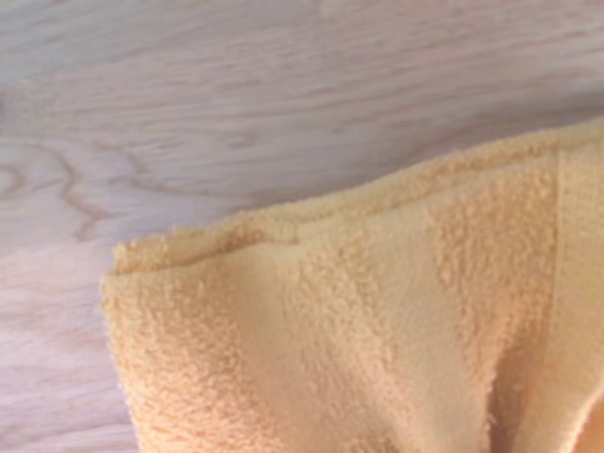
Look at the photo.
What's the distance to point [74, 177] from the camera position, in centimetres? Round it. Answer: 17cm
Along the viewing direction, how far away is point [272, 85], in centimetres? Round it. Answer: 16cm
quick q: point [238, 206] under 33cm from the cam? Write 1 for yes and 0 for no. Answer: 1
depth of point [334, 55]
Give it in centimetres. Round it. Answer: 16cm
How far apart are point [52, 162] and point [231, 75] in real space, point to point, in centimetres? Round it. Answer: 6cm
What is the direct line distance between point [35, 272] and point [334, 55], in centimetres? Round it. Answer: 11cm
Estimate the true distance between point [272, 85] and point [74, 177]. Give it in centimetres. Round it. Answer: 7cm
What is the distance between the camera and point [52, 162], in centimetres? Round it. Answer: 18cm
